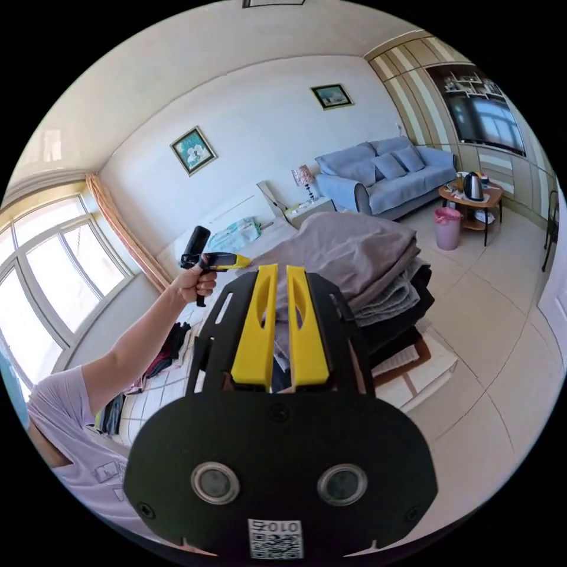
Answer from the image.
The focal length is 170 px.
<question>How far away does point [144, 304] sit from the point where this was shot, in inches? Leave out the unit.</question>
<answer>62.3</answer>
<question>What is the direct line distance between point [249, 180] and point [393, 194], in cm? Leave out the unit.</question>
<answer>162.7</answer>
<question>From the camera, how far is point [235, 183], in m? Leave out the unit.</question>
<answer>1.732</answer>
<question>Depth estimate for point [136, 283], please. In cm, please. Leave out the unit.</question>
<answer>159.4</answer>
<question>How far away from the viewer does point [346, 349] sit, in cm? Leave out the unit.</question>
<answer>6.8</answer>
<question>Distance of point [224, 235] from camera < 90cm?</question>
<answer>no</answer>
